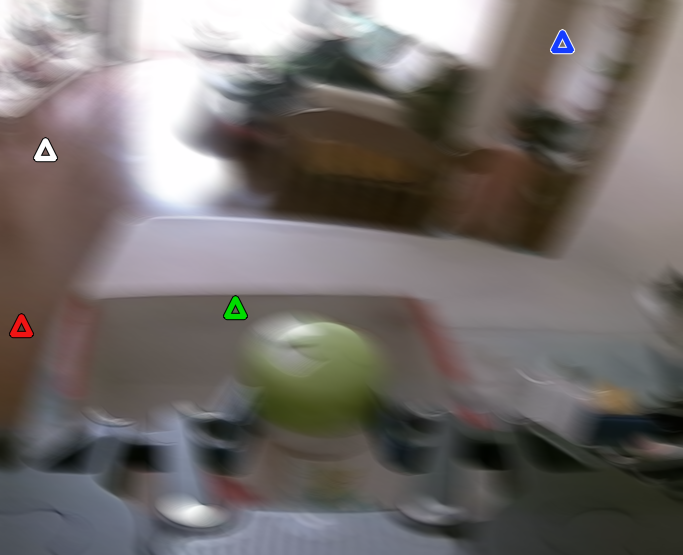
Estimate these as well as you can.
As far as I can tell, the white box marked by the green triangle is 0.31 m from the camera.
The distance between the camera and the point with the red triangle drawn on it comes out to 1.11 m.
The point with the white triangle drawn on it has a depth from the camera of 1.93 m.
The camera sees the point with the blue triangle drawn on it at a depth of 3.76 m.
